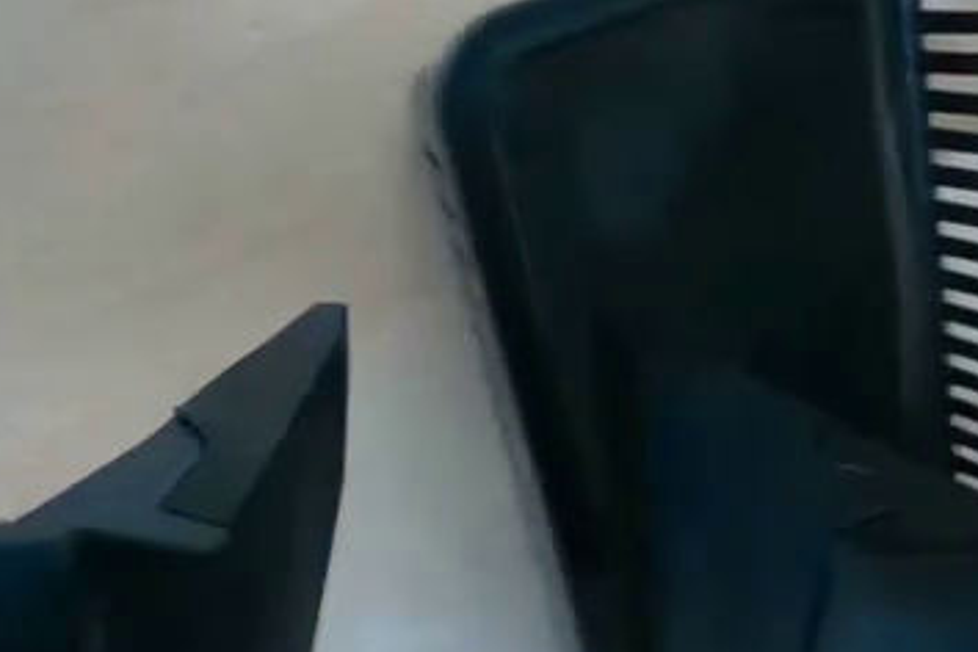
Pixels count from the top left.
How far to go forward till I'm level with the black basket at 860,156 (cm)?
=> That'd be 5.4 centimetres.
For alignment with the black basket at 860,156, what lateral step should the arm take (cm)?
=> 7.1 centimetres to the right.
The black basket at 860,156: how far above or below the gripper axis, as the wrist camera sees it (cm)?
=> 0.8 centimetres up in the tool frame.
